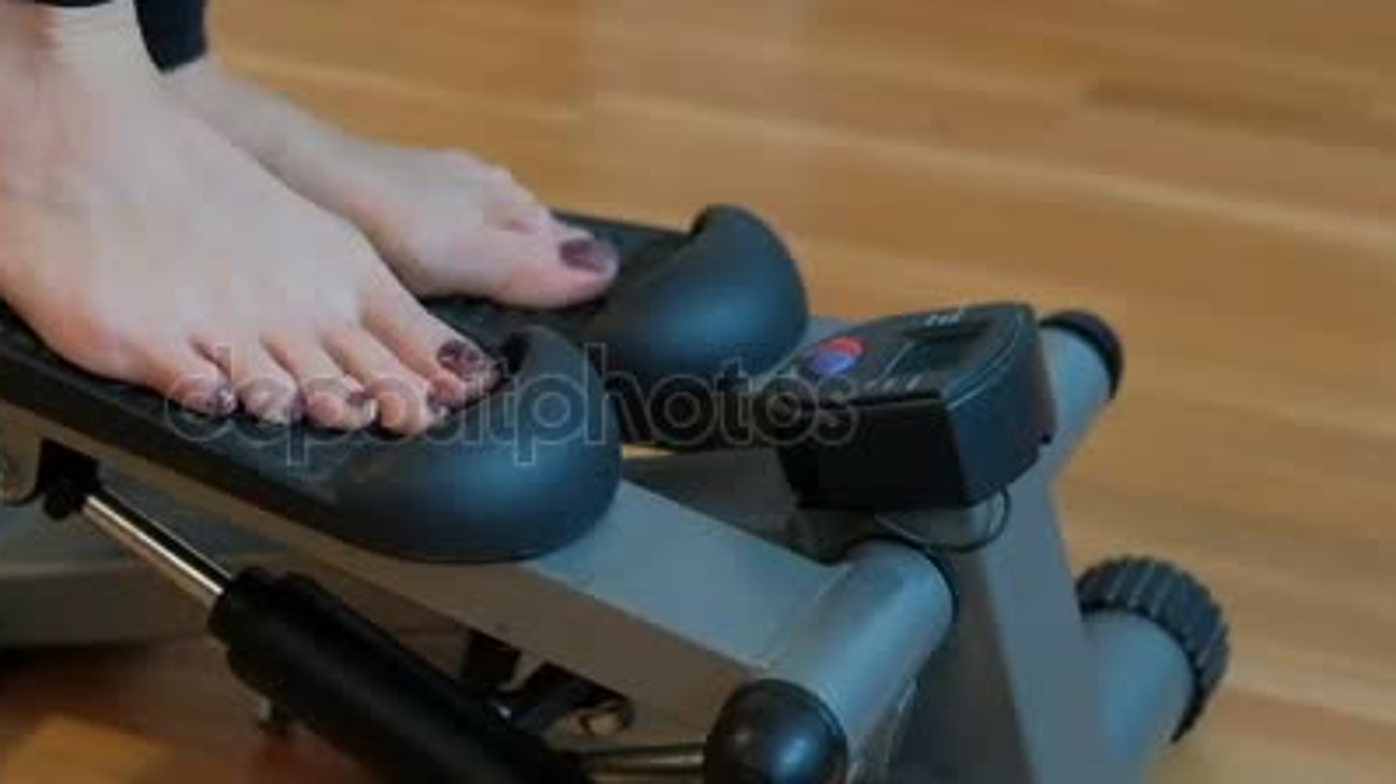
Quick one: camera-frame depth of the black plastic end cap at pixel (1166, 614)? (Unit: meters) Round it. 1.4 meters
